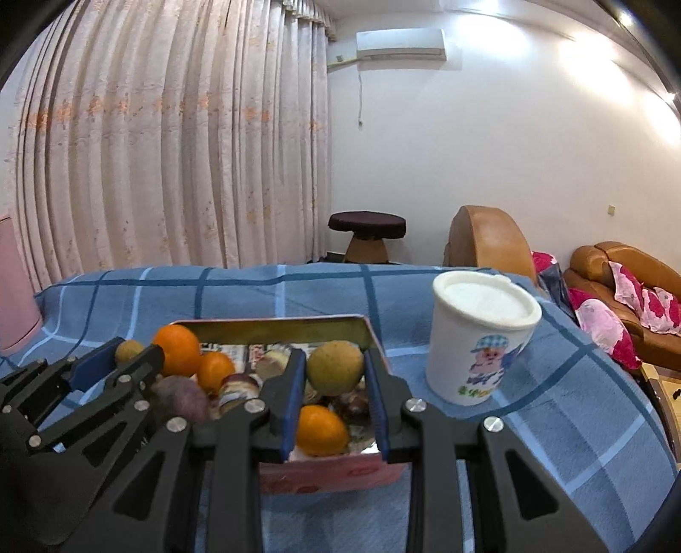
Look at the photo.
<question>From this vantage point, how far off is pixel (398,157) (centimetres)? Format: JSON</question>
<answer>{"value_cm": 207.6}</answer>
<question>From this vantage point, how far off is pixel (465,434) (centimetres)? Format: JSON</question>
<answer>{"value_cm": 6.4}</answer>
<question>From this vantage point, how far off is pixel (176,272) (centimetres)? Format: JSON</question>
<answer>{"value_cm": 31.0}</answer>
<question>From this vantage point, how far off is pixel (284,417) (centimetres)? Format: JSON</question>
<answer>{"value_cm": 7.3}</answer>
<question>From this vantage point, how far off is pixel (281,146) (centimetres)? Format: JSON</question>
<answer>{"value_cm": 172.5}</answer>
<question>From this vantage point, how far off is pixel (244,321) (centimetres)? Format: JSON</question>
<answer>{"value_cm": 24.0}</answer>
